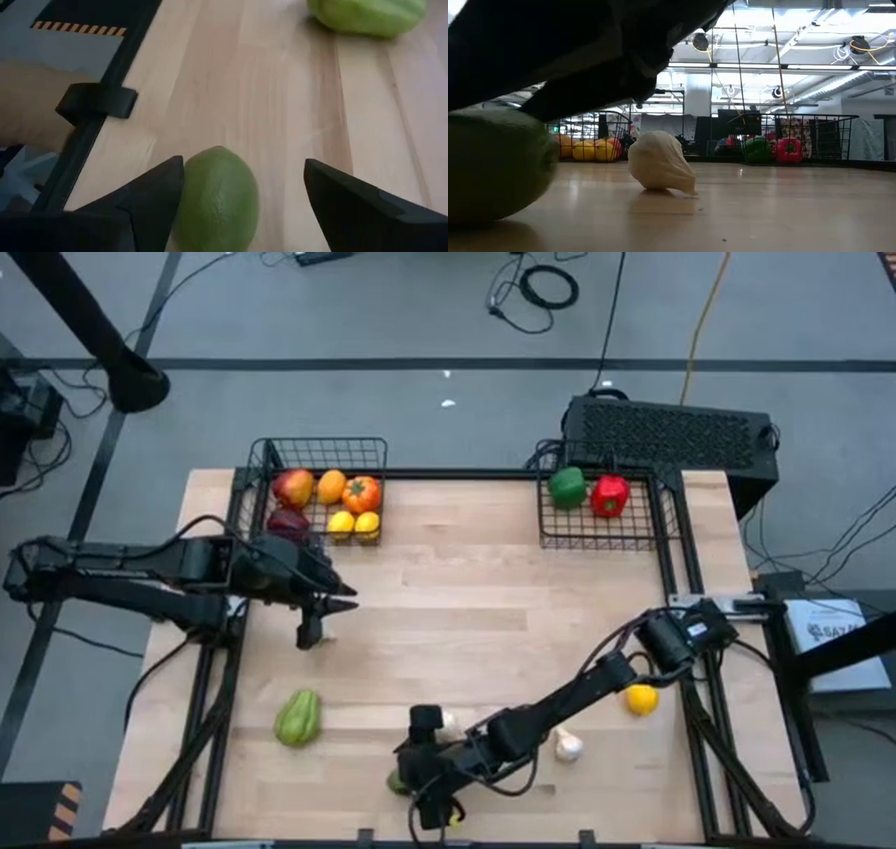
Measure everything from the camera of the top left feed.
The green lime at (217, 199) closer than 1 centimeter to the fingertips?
no
